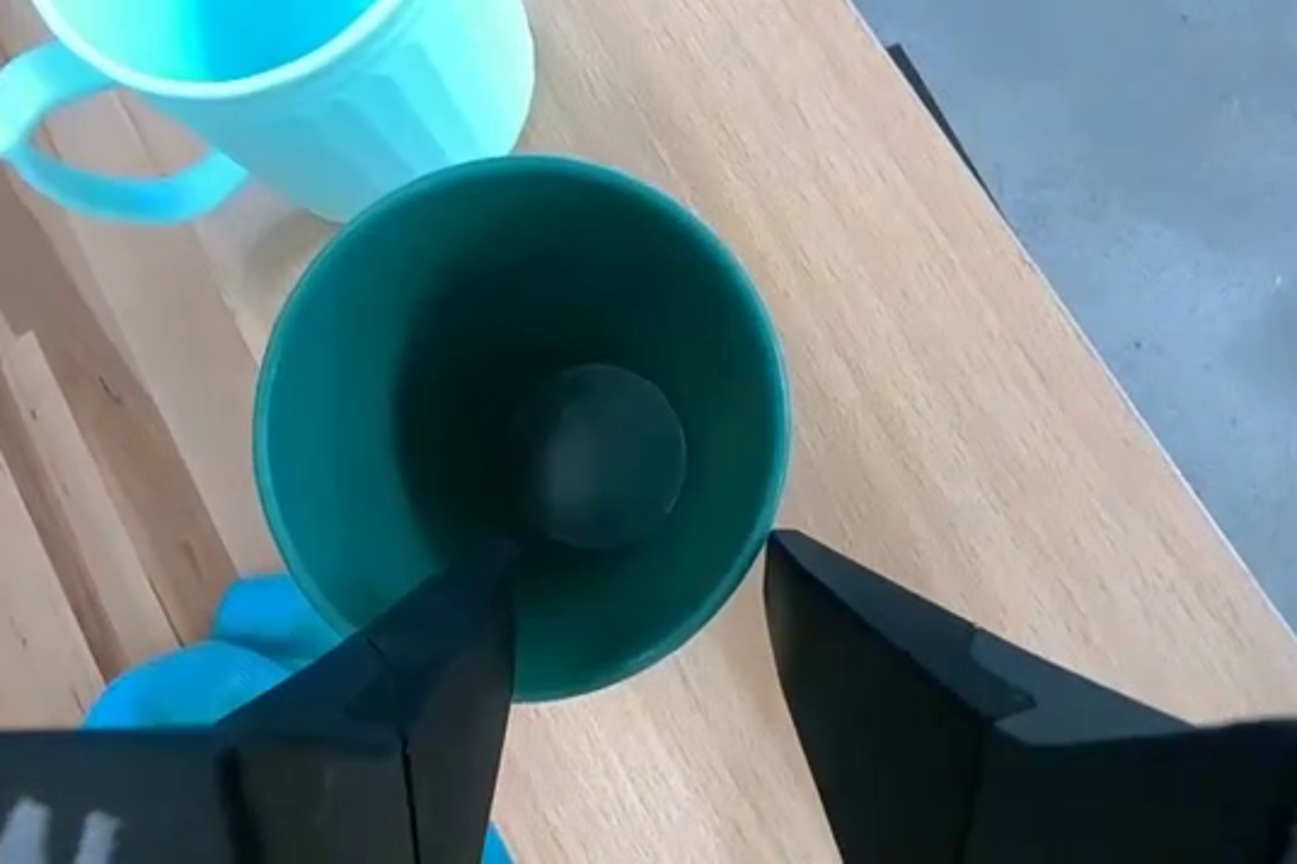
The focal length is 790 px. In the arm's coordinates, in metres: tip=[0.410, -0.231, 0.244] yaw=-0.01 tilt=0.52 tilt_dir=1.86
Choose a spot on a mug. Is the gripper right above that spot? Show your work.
Mug: pixel (344, 90)
Where the gripper would land: (662, 557)
Error right in the picture ≈ -0.055 m
Error up in the picture ≈ 0.083 m
Picture right, in the arm's axes = (cos(yaw), sin(yaw)) = (cos(-0.01), sin(-0.01)) = (1.000, -0.010)
Picture up, in the arm's axes = (-sin(yaw), cos(yaw)) = (0.010, 1.000)
Move = error right * picture right + error up * picture up = -0.055 * (1.000, -0.010) + 0.083 * (0.010, 1.000) = (-0.054, 0.084) m
Goal = tip + move = (0.410, -0.231) + (-0.054, 0.084) = (0.356, -0.147) m
Length of the move = sqrt((-0.054)^2 + 0.084^2) = 0.100 m
Lined up (within 0.02 m)? 0.100 >= 0.02, so no
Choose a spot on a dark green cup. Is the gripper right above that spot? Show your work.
Dark green cup: pixel (526, 269)
Where the gripper would land: (662, 557)
Error right in the picture ≈ -0.024 m
Error up in the picture ≈ 0.053 m
Picture right, in the arm's axes = (cos(yaw), sin(yaw)) = (cos(-0.01), sin(-0.01)) = (1.000, -0.010)
Picture up, in the arm's axes = (-sin(yaw), cos(yaw)) = (0.010, 1.000)
Move = error right * picture right + error up * picture up = -0.024 * (1.000, -0.010) + 0.053 * (0.010, 1.000) = (-0.023, 0.053) m
Goal = tip + move = (0.410, -0.231) + (-0.023, 0.053) = (0.387, -0.178) m
Length of the move = sqrt((-0.023)^2 + 0.053^2) = 0.058 m
Lined up (within 0.02 m)? 0.058 >= 0.02, so no
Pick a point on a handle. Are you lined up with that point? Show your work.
Handle: pixel (47, 78)
Where the gripper would land: (662, 557)
Error right in the picture ≈ -0.119 m
Error up in the picture ≈ 0.093 m
Picture right, in the arm's axes = (cos(yaw), sin(yaw)) = (cos(-0.01), sin(-0.01)) = (1.000, -0.010)
Picture up, in the arm's axes = (-sin(yaw), cos(yaw)) = (0.010, 1.000)
Move = error right * picture right + error up * picture up = -0.119 * (1.000, -0.010) + 0.093 * (0.010, 1.000) = (-0.118, 0.094) m
Goal = tip + move = (0.410, -0.231) + (-0.118, 0.094) = (0.292, -0.137) m
Length of the move = sqrt((-0.118)^2 + 0.094^2) = 0.151 m
Lined up (within 0.02 m)? 0.151 >= 0.02, so no
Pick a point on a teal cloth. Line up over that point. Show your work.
Teal cloth: pixel (182, 690)
Where the gripper would land: (662, 557)
Error right in the picture ≈ -0.223 m
Error up in the picture ≈ -0.066 m
Picture right, in the arm's axes = (cos(yaw), sin(yaw)) = (cos(-0.01), sin(-0.01)) = (1.000, -0.010)
Picture up, in the arm's axes = (-sin(yaw), cos(yaw)) = (0.010, 1.000)
Move = error right * picture right + error up * picture up = -0.223 * (1.000, -0.010) + (-0.066) * (0.010, 1.000) = (-0.224, -0.064) m
Goal = tip + move = (0.410, -0.231) + (-0.224, -0.064) = (0.186, -0.295) m
Length of the move = sqrt((-0.224)^2 + (-0.064)^2) = 0.233 m
Already lined up (within 0.02 m)? 0.233 >= 0.02, so no
